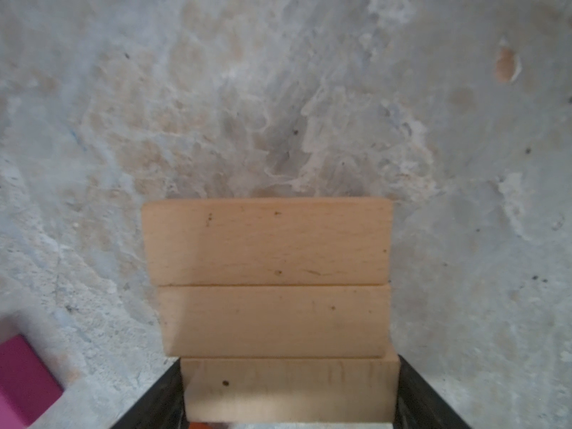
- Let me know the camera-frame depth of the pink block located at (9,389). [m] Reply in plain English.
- Depth: 0.087 meters.
